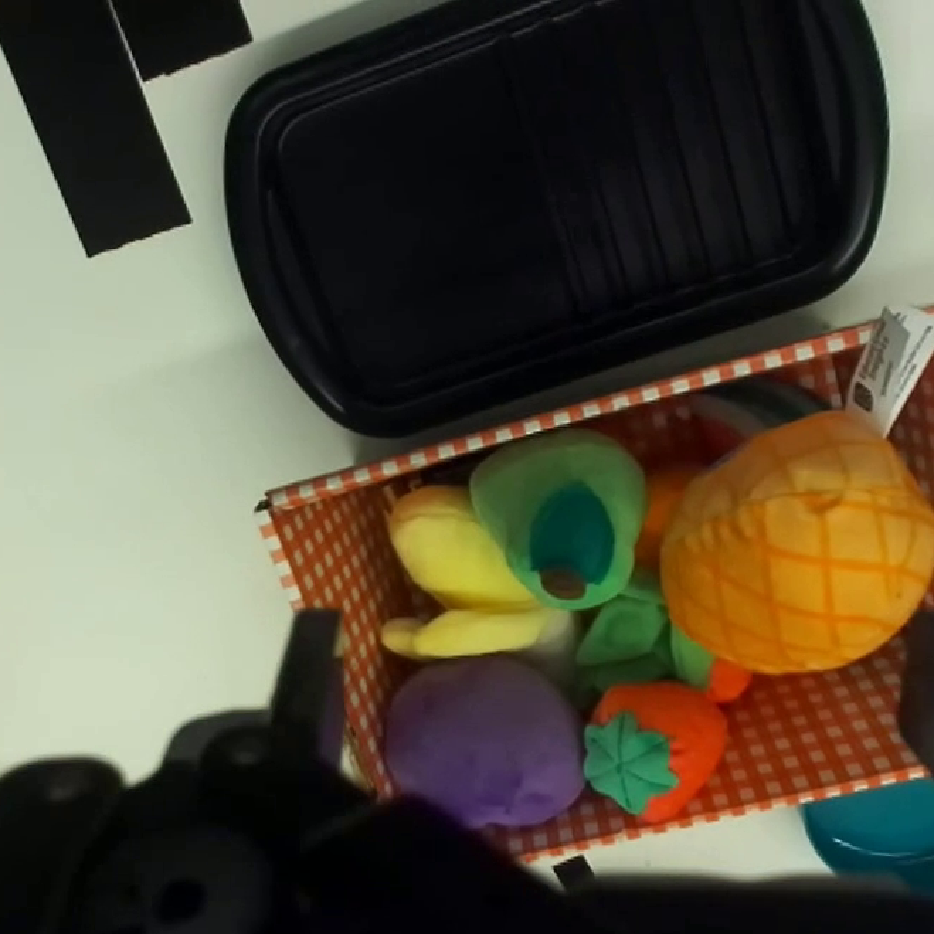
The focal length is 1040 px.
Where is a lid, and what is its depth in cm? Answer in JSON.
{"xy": [554, 182], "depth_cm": 43.4}
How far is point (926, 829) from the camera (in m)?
0.51
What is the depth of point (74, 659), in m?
0.52
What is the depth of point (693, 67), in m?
0.42
